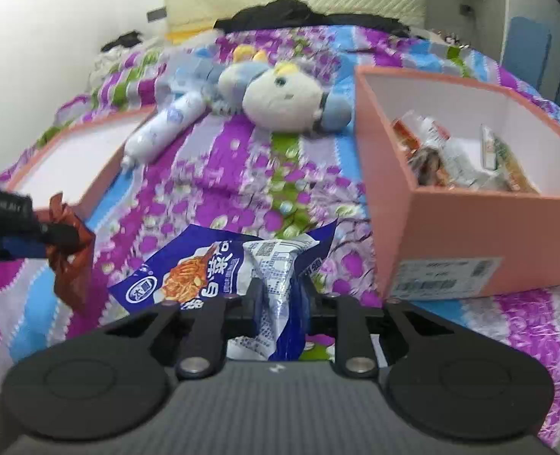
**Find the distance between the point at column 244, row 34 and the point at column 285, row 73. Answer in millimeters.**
367 mm

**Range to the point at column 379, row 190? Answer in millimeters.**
237 mm

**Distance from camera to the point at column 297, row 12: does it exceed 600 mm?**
yes

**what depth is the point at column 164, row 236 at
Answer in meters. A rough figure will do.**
0.31 m

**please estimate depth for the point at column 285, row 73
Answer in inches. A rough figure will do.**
16 in

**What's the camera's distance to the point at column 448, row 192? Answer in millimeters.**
139 mm

